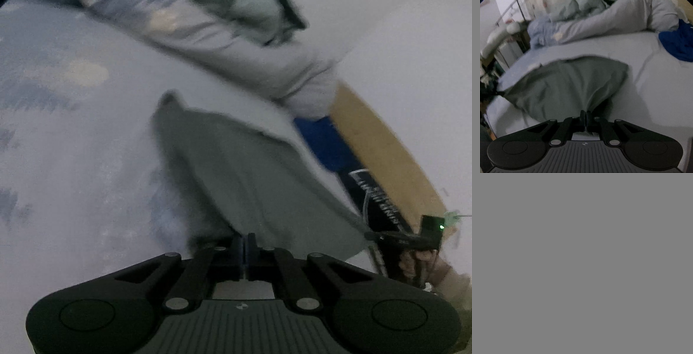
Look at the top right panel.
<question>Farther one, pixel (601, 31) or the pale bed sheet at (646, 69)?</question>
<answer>pixel (601, 31)</answer>
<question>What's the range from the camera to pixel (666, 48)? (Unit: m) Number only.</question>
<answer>0.333</answer>
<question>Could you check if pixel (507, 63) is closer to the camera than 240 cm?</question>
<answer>Yes</answer>
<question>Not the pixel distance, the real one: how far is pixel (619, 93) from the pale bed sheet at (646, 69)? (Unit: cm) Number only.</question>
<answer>14.5</answer>
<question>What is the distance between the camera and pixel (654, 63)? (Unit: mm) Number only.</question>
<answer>298</answer>
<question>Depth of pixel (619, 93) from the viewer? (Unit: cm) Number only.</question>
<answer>25.1</answer>
